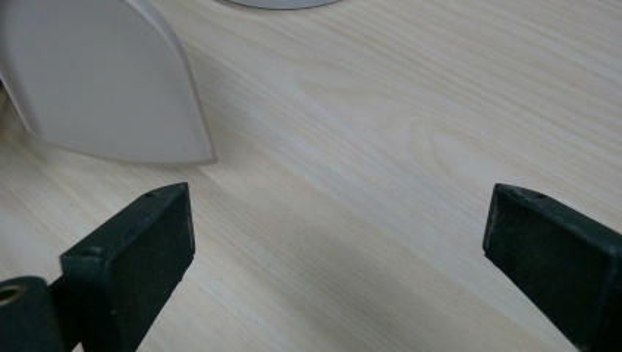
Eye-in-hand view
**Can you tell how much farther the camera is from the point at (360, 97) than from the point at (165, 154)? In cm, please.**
It's 3.9 centimeters farther away.

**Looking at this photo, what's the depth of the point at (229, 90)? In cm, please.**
Close to 21.0 centimeters.

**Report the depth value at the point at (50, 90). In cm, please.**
15.4 centimeters.

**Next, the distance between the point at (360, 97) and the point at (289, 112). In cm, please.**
approx 4.6 centimeters

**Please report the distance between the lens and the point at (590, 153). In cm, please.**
It's roughly 18.7 centimeters from the lens.

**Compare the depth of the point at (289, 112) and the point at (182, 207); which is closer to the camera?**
The point at (182, 207) is the nearer one.

